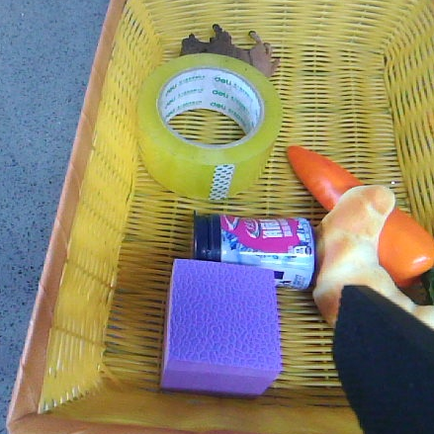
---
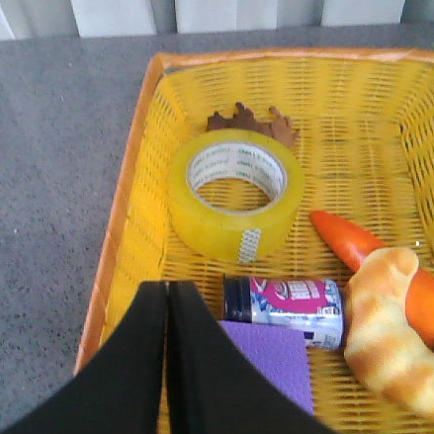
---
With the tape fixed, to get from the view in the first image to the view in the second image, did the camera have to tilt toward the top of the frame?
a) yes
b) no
a

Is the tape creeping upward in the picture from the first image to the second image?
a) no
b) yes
a

